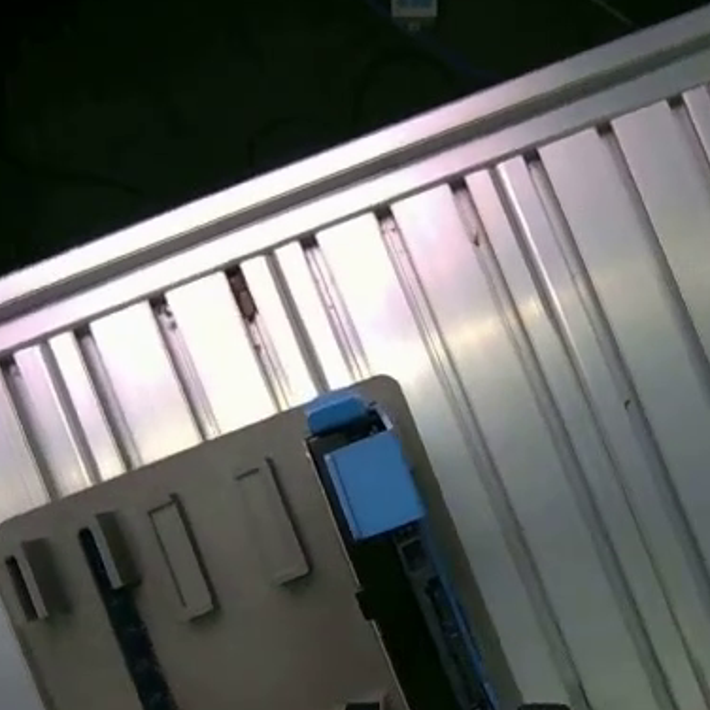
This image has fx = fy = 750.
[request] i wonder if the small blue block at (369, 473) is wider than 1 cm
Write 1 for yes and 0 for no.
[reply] 1
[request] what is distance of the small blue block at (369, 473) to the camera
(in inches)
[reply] It's 8.2 in away.
